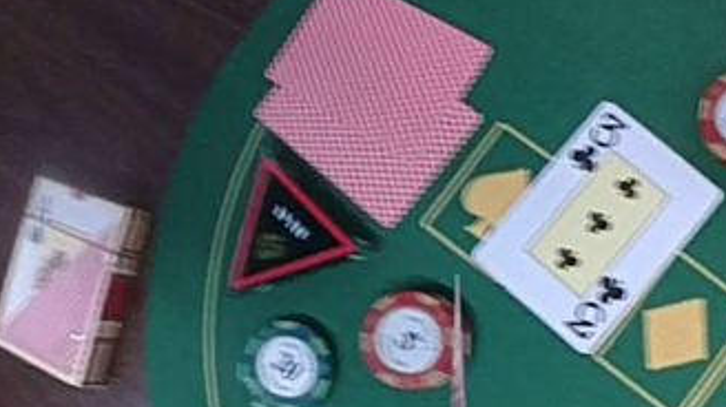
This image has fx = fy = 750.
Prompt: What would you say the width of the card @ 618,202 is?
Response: It's about 3 inches across.

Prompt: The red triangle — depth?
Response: Looks like 13 inches.

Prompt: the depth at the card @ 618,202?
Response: I'd estimate 12 inches.

